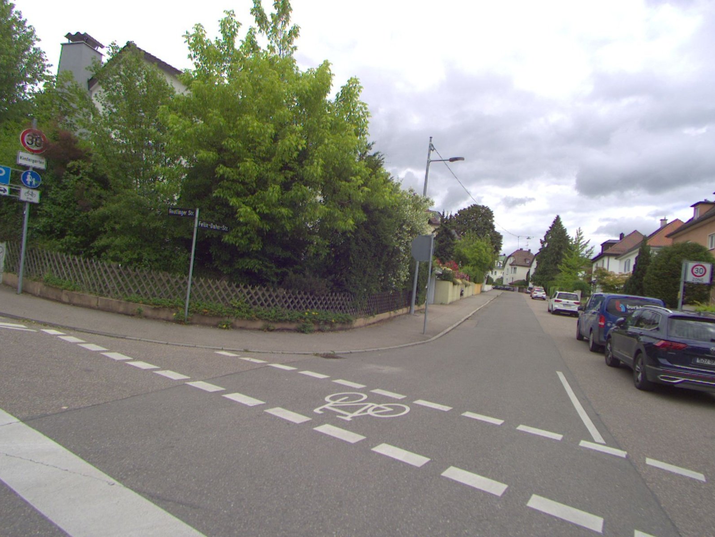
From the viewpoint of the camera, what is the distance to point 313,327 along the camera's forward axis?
1216 centimetres

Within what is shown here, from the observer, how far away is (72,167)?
11.7 metres

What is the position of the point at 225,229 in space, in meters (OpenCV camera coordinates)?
(-3.29, -0.93, 11.06)

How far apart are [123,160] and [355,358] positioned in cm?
902

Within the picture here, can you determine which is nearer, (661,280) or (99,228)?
(99,228)

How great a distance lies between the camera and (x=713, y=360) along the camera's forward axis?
25.7ft

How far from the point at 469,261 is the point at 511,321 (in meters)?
37.0

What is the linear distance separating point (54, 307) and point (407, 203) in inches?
464

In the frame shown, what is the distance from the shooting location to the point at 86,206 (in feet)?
37.3

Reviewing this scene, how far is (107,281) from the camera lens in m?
10.7

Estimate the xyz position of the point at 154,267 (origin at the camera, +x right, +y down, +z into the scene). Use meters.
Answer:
(-5.48, -0.01, 12.01)

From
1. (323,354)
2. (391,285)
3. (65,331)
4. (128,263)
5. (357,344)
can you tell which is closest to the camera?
(65,331)

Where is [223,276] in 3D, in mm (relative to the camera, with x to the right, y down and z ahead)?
(-3841, 225, 12677)

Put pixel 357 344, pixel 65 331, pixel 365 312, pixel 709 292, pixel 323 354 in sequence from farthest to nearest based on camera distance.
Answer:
1. pixel 709 292
2. pixel 365 312
3. pixel 357 344
4. pixel 323 354
5. pixel 65 331

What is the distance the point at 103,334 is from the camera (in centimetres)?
832

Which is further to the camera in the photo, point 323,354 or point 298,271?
point 298,271

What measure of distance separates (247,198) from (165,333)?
12.5 feet

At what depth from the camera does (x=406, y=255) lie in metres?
16.8

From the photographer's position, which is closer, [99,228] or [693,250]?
[99,228]

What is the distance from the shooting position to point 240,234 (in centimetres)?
1109

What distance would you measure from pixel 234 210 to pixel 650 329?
9.89 m

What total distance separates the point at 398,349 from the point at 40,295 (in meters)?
9.17

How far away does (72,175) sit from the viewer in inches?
494
